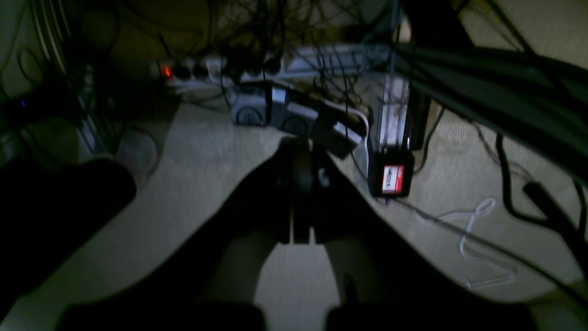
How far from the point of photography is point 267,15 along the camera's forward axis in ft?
1.813

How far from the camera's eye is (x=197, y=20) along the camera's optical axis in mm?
564

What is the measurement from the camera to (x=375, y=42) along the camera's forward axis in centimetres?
54.2

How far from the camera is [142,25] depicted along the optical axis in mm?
572

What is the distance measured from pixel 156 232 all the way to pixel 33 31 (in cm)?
58.8

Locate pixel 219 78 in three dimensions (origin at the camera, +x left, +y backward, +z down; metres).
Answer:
(0.174, -0.546, -0.197)

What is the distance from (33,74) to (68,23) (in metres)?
0.147

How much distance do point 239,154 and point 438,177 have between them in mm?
591

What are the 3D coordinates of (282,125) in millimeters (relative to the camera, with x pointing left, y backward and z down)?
(42, -643, -109)

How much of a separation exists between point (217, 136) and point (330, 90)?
0.317m

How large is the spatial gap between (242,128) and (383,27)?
0.407m

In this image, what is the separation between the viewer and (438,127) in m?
0.693

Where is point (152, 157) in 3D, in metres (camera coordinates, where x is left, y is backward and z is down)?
(0.408, -0.692, -0.030)

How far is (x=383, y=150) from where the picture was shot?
609 mm

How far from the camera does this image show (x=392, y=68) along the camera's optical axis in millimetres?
523

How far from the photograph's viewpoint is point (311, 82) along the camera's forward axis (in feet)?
2.024

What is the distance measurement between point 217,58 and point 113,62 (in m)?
0.292

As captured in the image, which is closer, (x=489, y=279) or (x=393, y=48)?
(x=393, y=48)

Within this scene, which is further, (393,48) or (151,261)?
(151,261)

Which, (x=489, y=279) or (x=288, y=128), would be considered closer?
(x=288, y=128)

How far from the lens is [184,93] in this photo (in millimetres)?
626
